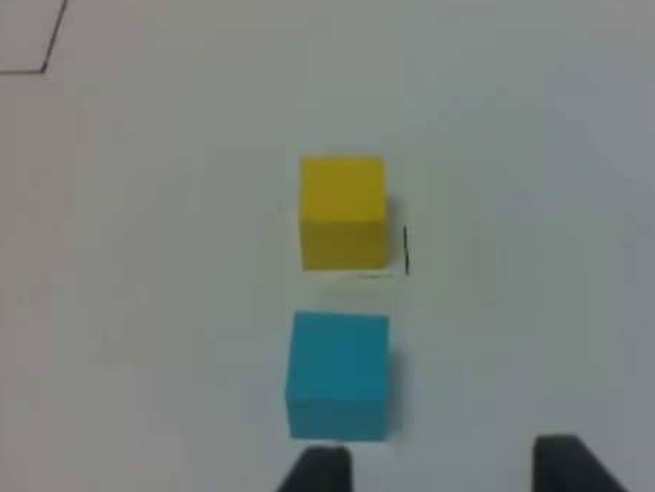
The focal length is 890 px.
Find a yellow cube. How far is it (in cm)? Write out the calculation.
Position in the image: (342, 208)
Edge pixels: (343, 158), (343, 269)
Size in pixels = 269 − 158 = 111 px
True size ≈ 5.4 cm
Distance = focal length × true size / size in pixels = 890 × 5.4 / 111 = 43.3 cm
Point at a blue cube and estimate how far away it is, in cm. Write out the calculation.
Position in the image: (339, 351)
Edge pixels: (337, 314), (337, 440)
Size in pixels = 440 − 314 = 126 px
True size ≈ 5.4 cm
Distance = focal length × true size / size in pixels = 890 × 5.4 / 126 = 38.1 cm
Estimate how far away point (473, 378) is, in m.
0.410
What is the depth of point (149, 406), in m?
0.392
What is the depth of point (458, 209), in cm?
47.4
